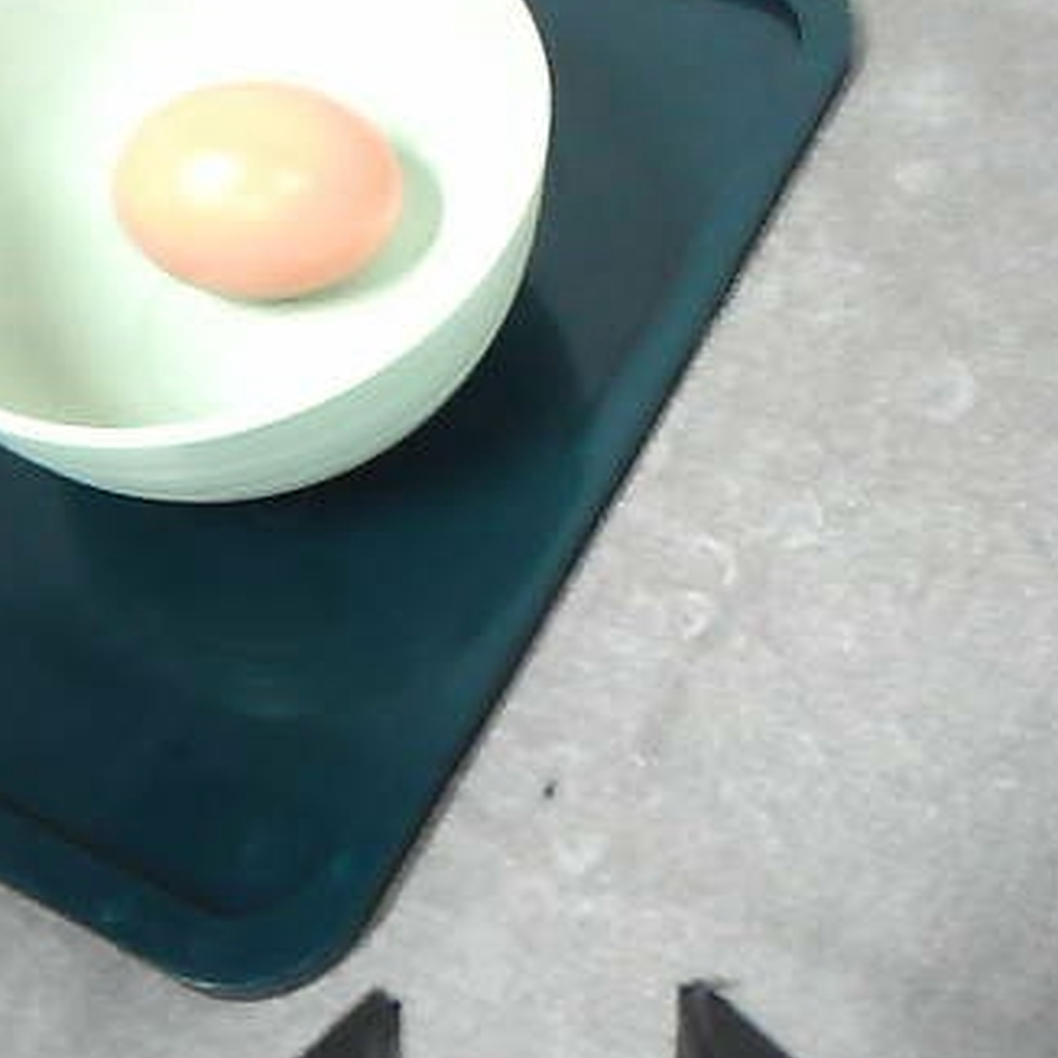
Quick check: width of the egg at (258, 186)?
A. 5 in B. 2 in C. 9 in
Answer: B. 2 in
